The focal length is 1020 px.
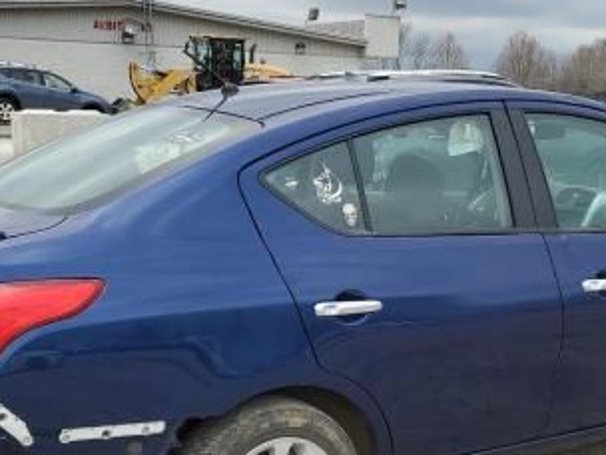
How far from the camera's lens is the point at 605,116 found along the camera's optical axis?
13.2 ft

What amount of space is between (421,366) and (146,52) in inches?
1573

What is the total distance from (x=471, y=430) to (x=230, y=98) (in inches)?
58.9

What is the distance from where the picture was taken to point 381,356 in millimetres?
3209

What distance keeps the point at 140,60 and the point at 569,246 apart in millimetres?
39765

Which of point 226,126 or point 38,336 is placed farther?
point 226,126

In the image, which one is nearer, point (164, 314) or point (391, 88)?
point (164, 314)

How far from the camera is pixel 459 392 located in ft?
11.2

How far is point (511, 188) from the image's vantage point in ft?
12.0

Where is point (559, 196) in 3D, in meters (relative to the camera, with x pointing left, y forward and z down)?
(-0.95, 3.76, -0.11)

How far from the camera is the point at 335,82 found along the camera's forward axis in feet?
13.4

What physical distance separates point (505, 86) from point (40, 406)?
2183 mm

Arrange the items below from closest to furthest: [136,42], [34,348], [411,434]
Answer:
[34,348], [411,434], [136,42]

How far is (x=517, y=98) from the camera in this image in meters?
3.79

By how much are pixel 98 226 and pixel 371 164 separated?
37.1 inches

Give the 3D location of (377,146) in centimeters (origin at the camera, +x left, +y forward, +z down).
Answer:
(-25, 343, -27)

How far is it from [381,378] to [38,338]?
109 cm

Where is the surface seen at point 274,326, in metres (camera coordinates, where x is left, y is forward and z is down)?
(0.08, 3.00, 0.29)

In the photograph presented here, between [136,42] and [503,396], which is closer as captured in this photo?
[503,396]

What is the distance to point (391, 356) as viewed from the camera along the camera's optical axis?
10.6 ft

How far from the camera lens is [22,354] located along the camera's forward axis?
2.71 m

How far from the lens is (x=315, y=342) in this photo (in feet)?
10.1

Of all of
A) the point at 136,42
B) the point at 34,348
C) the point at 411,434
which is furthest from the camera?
the point at 136,42
